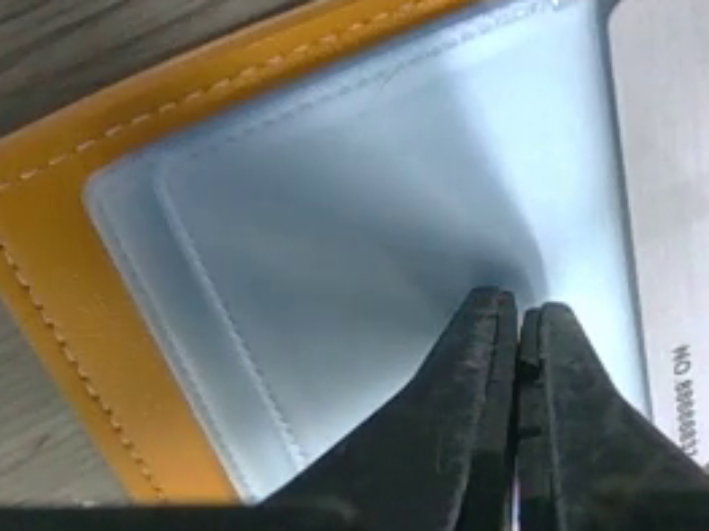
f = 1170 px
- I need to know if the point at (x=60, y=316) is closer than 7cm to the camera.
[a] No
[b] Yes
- a
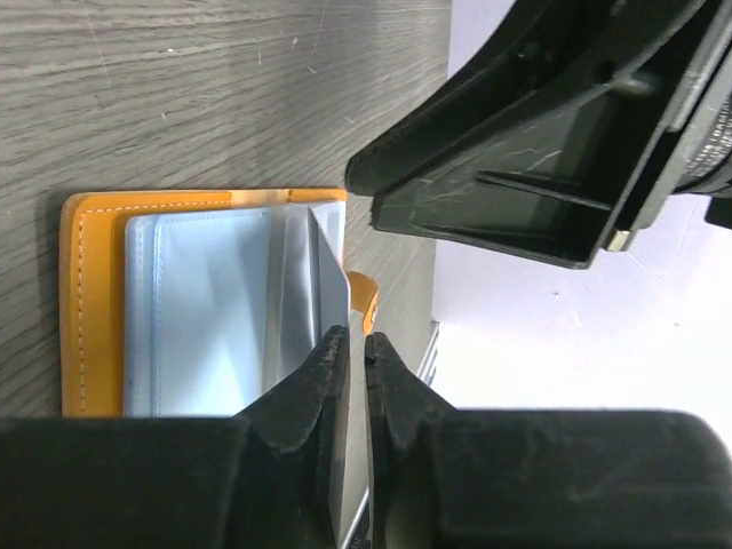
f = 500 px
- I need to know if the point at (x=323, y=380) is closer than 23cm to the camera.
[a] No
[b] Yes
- b
